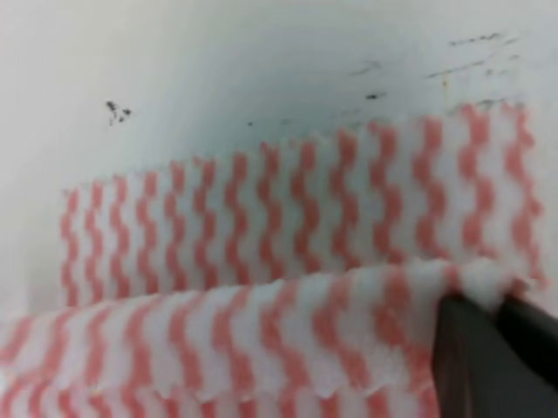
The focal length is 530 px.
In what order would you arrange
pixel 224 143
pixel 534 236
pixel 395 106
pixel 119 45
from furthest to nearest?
pixel 119 45
pixel 224 143
pixel 395 106
pixel 534 236

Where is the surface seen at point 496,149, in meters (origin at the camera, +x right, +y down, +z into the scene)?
(0.073, -0.024, 0.171)

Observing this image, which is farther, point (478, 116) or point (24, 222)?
point (24, 222)

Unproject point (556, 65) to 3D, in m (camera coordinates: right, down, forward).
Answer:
(0.090, -0.050, 0.168)

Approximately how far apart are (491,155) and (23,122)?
0.731ft

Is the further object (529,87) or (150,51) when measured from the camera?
(150,51)

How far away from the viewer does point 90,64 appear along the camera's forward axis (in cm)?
25.9

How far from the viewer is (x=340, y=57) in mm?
201

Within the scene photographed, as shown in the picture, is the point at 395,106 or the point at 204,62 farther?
the point at 204,62

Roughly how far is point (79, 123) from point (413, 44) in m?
0.16

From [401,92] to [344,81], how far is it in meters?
0.02

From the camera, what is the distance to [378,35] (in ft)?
0.64

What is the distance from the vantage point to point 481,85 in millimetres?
177

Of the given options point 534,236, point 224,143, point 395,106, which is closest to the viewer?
point 534,236

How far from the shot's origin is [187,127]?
0.23 m

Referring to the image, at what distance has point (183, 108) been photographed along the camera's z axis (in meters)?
0.23

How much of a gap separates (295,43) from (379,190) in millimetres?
71

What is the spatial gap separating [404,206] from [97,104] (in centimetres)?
15.4

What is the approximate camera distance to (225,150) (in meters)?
0.22

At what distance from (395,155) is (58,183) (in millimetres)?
159

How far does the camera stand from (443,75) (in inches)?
7.19

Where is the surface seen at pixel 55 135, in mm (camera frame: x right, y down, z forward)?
(-104, -44, 260)

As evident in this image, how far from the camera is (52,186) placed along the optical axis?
0.834 ft
